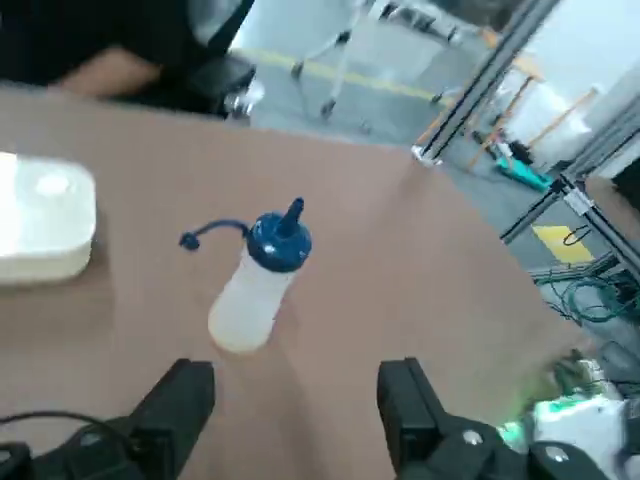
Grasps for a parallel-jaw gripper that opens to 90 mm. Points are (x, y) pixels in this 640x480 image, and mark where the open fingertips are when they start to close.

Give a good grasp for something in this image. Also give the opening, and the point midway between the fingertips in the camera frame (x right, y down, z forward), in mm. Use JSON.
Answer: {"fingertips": [[255, 214], [314, 246]], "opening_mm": 54, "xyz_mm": [-31, -11, 313]}

